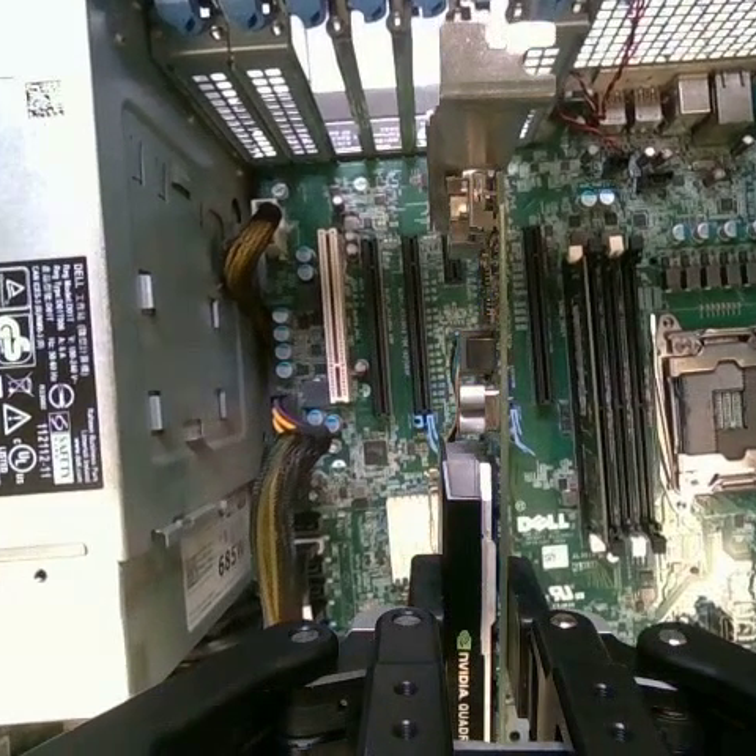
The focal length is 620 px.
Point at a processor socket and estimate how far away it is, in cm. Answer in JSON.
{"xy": [730, 381], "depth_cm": 31.5}
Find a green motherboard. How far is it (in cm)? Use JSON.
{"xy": [750, 566], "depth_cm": 31.7}
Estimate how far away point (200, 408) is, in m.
0.235
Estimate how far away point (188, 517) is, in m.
0.213
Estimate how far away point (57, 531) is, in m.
0.172
